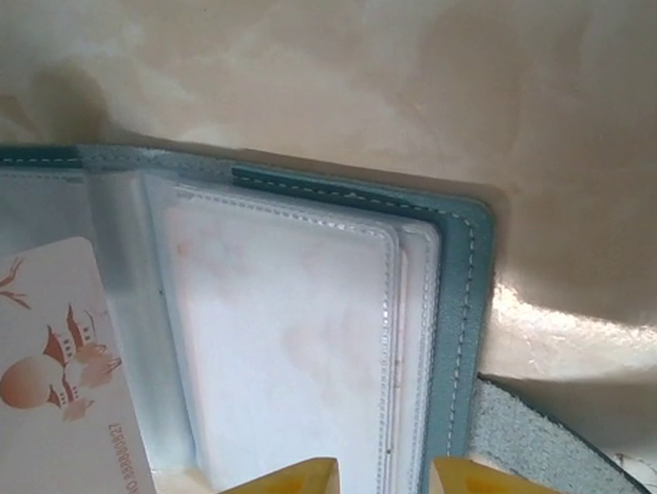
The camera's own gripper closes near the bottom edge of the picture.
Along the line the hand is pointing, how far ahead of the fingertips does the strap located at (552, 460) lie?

0.023 meters

